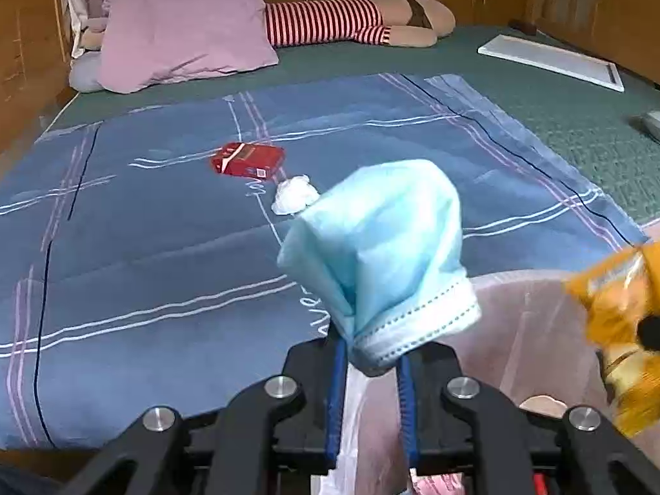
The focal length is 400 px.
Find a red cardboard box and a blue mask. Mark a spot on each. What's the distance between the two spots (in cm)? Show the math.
Red cardboard box: pixel (257, 161), depth ≈ 53.4 cm
Blue mask: pixel (376, 248), depth ≈ 9.6 cm
Gap across the image ≈ 17.7 cm
Depth gap = 53.4 - 9.6 = 43.8 cm
Distance = sqrt(gap across the image^2 + depth gap^2) = sqrt(17.7^2 + 43.8^2) = 47.2 cm
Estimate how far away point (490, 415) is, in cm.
6.8
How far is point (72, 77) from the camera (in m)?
0.861
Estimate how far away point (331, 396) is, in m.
0.078
